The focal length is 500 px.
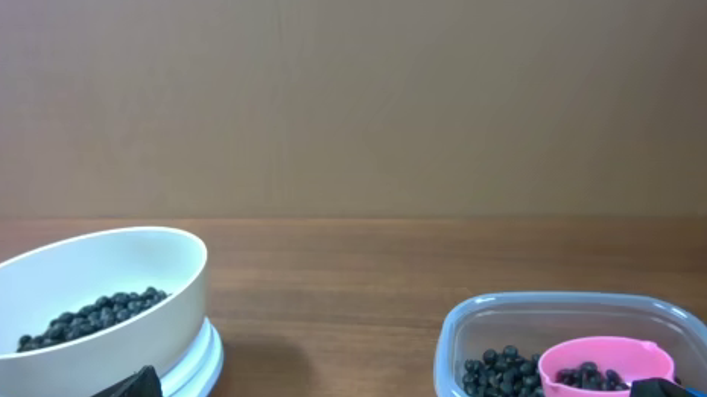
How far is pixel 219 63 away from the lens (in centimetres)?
62.4

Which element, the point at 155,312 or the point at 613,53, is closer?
the point at 155,312

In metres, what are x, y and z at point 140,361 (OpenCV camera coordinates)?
(-0.131, 0.101, 0.313)

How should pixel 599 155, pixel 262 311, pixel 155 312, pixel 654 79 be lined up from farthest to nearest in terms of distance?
pixel 599 155, pixel 654 79, pixel 262 311, pixel 155 312

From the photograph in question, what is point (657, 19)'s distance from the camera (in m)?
0.493

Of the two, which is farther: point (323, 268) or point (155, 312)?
point (323, 268)

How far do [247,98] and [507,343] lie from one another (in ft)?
1.470

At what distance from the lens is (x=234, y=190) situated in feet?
2.262

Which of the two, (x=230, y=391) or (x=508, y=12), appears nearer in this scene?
(x=230, y=391)

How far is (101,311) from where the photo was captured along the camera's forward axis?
397 millimetres

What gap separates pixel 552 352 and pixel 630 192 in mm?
358

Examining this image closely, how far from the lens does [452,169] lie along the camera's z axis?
0.607 metres

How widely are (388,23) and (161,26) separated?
27.6 centimetres

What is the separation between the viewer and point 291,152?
25.54 inches

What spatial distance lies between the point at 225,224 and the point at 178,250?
0.902ft

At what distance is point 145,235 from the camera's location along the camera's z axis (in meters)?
0.421

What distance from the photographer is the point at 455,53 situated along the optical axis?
1.821 feet

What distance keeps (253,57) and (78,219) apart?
0.373m

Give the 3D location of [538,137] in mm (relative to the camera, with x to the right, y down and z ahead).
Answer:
(219, -72, 567)

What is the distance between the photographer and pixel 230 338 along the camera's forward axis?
439 millimetres

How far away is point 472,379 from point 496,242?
26.6 cm

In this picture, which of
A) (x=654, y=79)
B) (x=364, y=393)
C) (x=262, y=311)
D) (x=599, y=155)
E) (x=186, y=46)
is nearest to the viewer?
(x=364, y=393)

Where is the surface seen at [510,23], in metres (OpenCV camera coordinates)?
(0.171, -0.190, 0.529)
